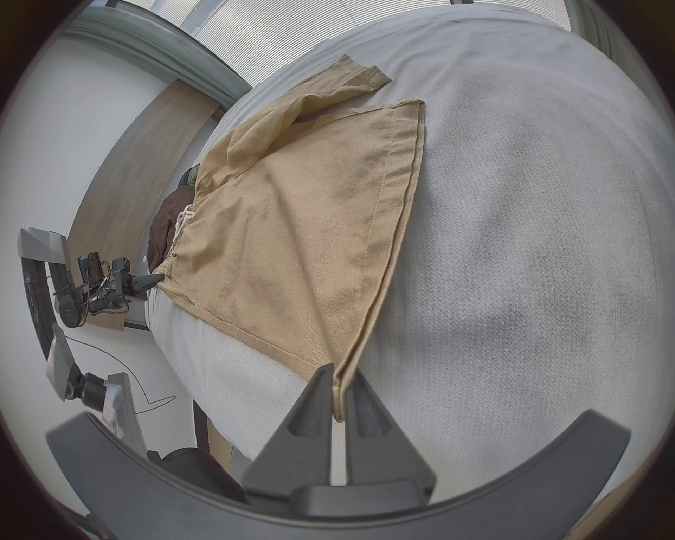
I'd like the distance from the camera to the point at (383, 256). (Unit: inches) 4.0 inches
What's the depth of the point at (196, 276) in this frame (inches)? 9.1 inches
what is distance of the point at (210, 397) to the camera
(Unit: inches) 6.7 inches
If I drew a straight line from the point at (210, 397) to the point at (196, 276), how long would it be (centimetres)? 17.0 centimetres
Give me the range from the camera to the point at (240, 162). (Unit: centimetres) 24.6 centimetres
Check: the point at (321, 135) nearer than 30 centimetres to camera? yes
